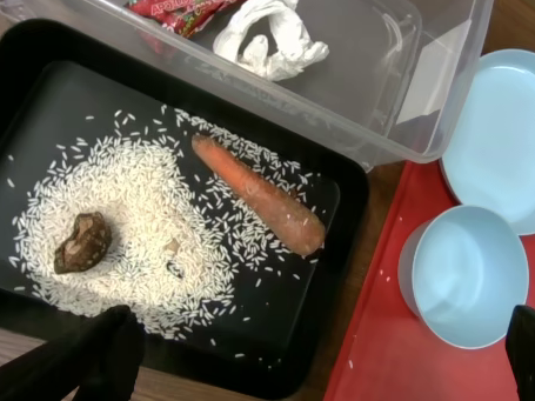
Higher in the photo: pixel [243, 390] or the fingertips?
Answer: the fingertips
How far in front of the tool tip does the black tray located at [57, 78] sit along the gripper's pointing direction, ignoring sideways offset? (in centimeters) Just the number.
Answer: 21.6
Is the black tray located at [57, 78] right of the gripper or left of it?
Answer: left
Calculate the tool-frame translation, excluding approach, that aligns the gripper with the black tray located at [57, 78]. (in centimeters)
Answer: 19.8 to the left, 2.4 up
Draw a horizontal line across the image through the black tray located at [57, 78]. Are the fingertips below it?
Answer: yes
